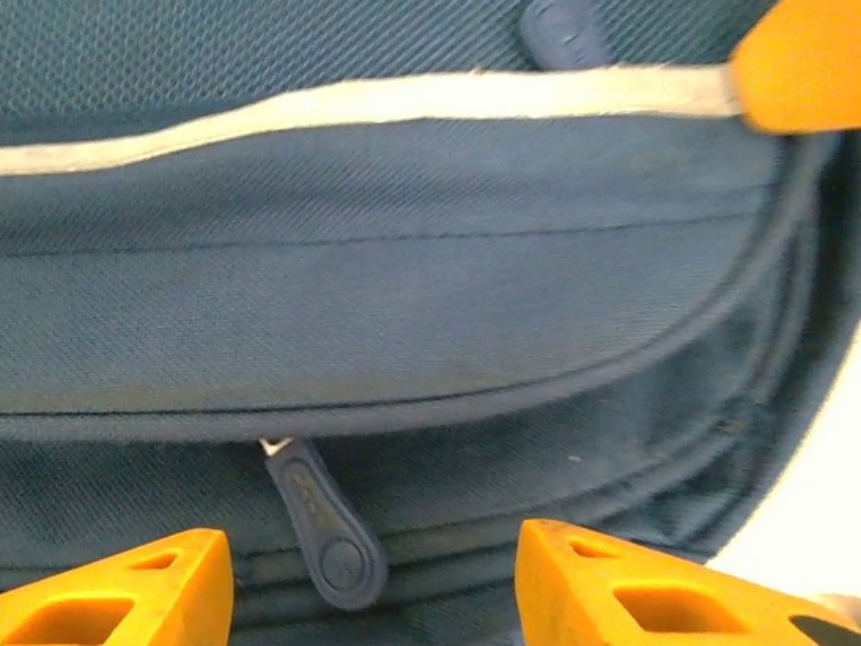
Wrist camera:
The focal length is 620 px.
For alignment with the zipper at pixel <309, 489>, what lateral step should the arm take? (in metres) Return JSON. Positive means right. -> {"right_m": -0.010}
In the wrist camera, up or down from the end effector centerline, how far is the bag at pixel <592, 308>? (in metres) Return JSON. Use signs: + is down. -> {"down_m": -0.031}
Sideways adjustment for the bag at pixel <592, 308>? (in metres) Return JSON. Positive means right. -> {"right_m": 0.037}
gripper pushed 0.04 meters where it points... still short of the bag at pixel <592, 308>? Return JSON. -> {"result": false}
